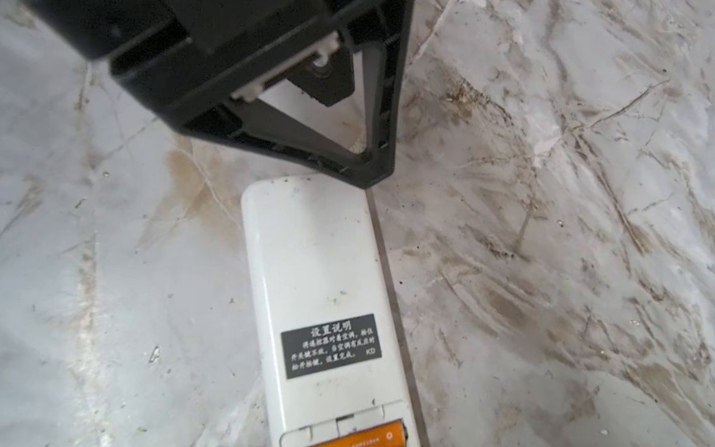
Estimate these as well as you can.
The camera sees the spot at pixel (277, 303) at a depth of 17 cm.
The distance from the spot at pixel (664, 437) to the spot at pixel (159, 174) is 27 cm.
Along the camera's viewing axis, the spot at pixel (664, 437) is 18 cm out.
